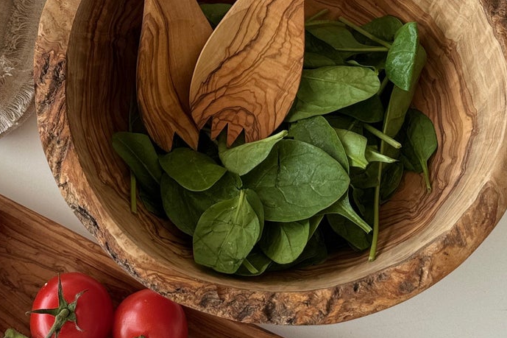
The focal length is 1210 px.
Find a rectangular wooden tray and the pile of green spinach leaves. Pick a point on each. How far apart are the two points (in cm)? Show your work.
Rectangular wooden tray: at (10, 280), depth: about 61.9 cm
Pile of green spinach leaves: at (301, 157), depth: about 53.5 cm
Offset across the image: about 15.2 cm
Depth offset = 61.9 - 53.5 = 8.4 cm
Total distance = sqrt(offset across the image^2 + depth offset^2) = sqrt(15.2^2 + 8.4^2) = 17.4 cm
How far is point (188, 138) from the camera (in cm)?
56.9
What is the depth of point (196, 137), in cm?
57.2
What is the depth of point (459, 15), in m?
0.52
